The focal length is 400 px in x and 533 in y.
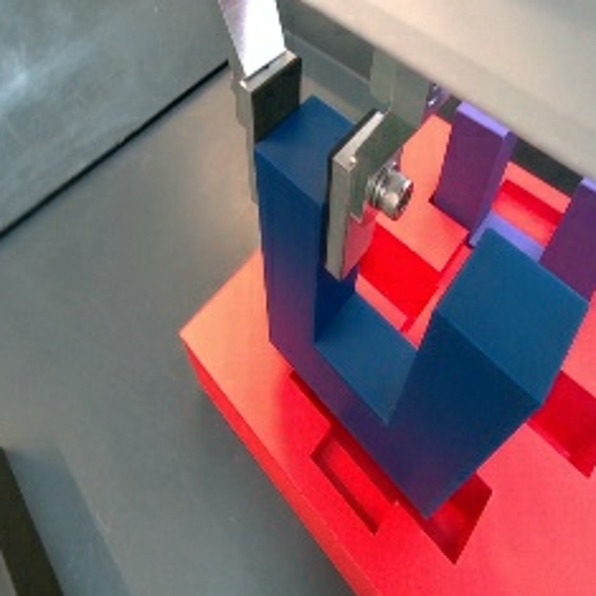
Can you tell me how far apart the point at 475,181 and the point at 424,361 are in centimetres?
15.3

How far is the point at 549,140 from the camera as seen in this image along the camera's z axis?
6.6 cm

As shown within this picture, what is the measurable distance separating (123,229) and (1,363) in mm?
121

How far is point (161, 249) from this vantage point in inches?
13.05

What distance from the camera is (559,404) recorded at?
0.228m

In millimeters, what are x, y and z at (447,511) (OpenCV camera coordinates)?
(85, 91, 225)

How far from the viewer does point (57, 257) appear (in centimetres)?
33.3

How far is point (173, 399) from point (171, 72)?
277mm

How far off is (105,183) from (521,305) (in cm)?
36.7

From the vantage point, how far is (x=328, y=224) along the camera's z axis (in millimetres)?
132

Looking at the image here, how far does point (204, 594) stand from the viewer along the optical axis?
0.723 ft

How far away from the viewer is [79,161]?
0.372 metres

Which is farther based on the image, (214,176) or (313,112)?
(214,176)

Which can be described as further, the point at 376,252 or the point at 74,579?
the point at 376,252

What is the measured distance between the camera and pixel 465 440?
0.125 m

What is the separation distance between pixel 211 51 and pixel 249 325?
306 millimetres

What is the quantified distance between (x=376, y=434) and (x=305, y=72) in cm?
35.0

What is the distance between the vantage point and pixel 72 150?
1.211 ft

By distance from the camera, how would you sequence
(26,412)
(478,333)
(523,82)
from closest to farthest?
1. (523,82)
2. (478,333)
3. (26,412)

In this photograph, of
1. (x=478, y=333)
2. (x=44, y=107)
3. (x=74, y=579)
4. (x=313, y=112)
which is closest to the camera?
(x=478, y=333)

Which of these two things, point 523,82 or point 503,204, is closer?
point 523,82

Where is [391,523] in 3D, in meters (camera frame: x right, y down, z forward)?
(0.043, 0.079, 0.184)

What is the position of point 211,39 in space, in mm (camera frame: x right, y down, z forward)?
(-96, -217, 438)
